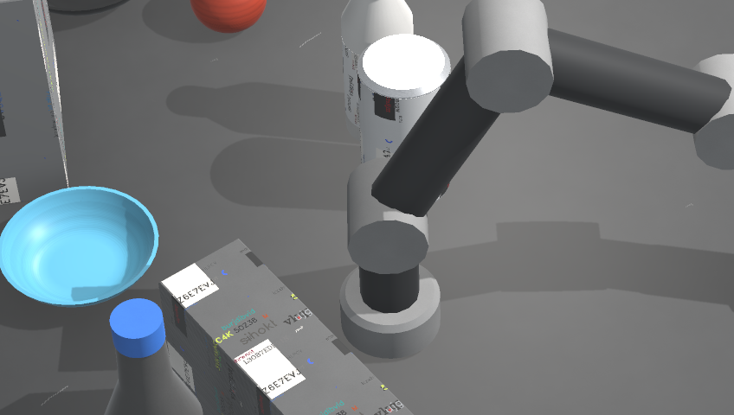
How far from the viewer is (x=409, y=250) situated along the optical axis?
1402mm

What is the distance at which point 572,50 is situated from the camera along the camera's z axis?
4.329 ft

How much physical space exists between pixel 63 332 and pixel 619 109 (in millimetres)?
429

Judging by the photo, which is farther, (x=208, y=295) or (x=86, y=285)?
(x=86, y=285)

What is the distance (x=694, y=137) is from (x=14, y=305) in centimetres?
49.5

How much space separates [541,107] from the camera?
1.646 metres

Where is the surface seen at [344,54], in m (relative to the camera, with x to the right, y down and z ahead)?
(-0.016, -0.113, 1.575)

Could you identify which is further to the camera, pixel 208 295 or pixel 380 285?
pixel 380 285

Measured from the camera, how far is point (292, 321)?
1314 millimetres

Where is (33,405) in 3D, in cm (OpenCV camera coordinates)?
(-22.8, 13.5, 146.0)

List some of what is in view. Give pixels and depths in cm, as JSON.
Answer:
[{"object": "bowl", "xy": [78, 245], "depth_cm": 155.5}]

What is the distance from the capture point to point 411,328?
1456 mm

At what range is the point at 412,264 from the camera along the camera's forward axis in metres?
1.413

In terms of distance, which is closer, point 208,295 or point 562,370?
point 208,295

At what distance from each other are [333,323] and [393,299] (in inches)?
2.69

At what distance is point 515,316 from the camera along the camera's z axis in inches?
59.14

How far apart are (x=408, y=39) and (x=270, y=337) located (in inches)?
12.15

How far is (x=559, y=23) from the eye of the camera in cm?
171.2
